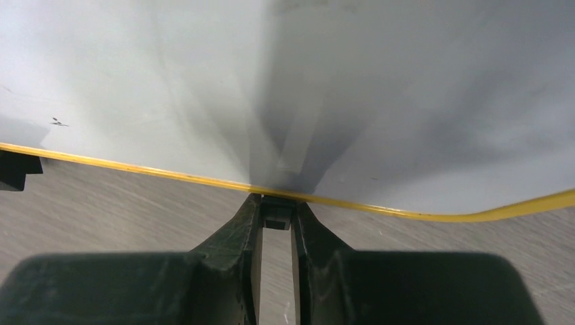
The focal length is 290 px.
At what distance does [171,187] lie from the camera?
165 mm

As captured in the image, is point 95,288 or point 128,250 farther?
point 128,250

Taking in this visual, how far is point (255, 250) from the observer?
0.085 meters

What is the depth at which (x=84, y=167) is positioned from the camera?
167 mm

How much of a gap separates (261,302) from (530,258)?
15.8 centimetres

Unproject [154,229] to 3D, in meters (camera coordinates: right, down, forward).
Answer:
(-0.080, 0.039, 0.180)

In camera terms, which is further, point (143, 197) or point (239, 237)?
point (143, 197)

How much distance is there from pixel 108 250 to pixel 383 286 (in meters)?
0.209

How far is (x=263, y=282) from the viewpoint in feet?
0.610

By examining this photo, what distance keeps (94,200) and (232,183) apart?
91 mm

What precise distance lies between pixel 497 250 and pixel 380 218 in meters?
0.065

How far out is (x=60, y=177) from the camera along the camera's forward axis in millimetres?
172

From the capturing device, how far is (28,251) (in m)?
0.203

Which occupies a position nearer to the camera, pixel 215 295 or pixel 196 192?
pixel 215 295

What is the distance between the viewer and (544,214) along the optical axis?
14.4 cm

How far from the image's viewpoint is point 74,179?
0.171 metres

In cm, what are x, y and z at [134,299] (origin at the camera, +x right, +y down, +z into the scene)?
(-1.6, 1.4, 3.1)

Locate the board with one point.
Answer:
(203, 88)
